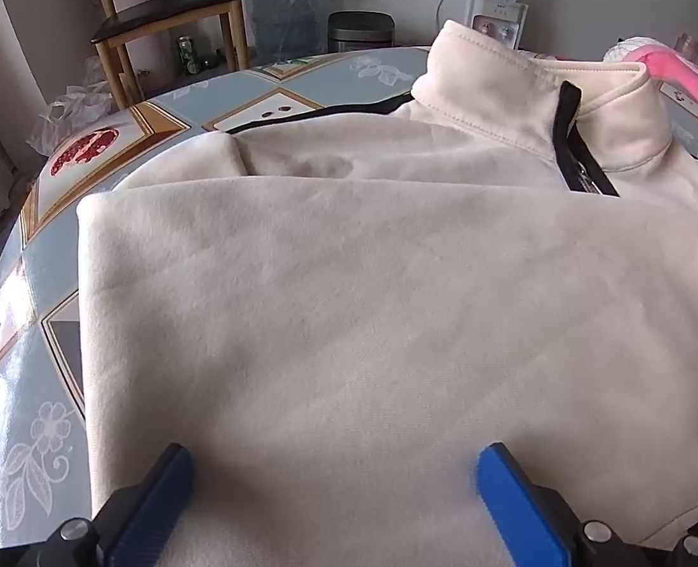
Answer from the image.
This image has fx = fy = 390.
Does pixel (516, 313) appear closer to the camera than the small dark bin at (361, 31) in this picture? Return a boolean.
true
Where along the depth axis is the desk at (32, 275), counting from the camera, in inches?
6.4 inches
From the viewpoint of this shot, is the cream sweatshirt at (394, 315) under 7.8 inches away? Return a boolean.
true
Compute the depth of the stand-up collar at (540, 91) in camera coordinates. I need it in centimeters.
19.5 centimeters
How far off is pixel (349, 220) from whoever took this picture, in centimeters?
15.7 centimeters
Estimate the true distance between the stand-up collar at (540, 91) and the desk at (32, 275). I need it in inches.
12.1 inches
